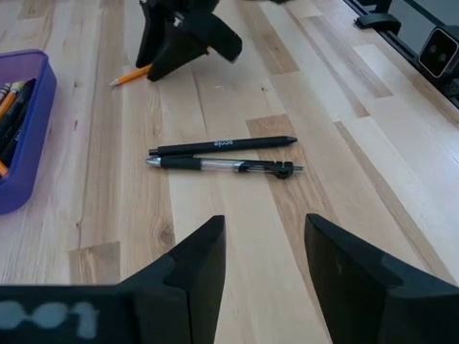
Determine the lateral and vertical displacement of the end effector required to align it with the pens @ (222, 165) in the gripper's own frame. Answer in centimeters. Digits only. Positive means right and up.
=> [-2.8, -3.5]
